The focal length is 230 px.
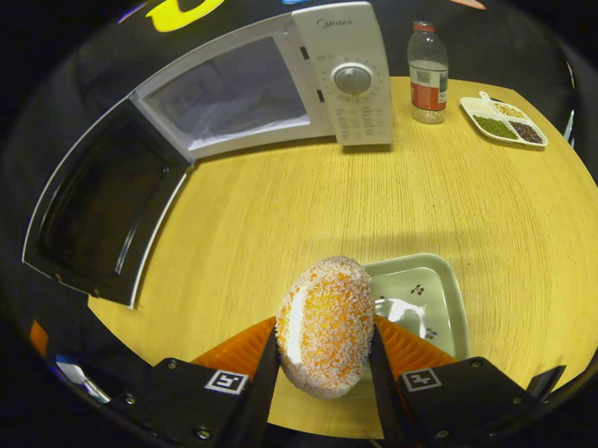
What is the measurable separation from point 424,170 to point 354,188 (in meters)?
0.10

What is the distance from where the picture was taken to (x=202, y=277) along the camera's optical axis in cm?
29.9

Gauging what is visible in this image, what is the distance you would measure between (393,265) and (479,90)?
0.56m

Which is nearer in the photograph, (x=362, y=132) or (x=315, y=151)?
(x=362, y=132)

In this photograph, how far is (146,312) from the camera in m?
0.31

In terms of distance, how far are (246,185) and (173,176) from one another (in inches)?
7.88

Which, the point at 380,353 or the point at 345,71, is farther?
the point at 345,71

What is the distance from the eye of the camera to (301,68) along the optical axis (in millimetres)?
229

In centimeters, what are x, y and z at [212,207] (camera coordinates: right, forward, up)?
(-15.1, 36.7, 3.4)

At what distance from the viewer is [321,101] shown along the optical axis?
0.28 meters

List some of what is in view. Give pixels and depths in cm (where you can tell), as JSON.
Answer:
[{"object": "clear plastic bottle", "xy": [428, 73]}, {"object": "microwave", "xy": [349, 98], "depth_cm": 22.9}, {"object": "glossy glazed tray", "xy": [433, 298], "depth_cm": 17.9}]

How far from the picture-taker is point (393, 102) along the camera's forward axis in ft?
1.19

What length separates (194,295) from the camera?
28.9 centimetres

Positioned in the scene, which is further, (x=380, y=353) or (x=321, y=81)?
(x=321, y=81)

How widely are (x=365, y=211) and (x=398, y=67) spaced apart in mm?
539

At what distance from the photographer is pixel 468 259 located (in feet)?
0.60

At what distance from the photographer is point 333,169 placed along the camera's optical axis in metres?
0.31

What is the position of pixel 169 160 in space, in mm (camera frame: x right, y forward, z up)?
(-290, 410, 158)
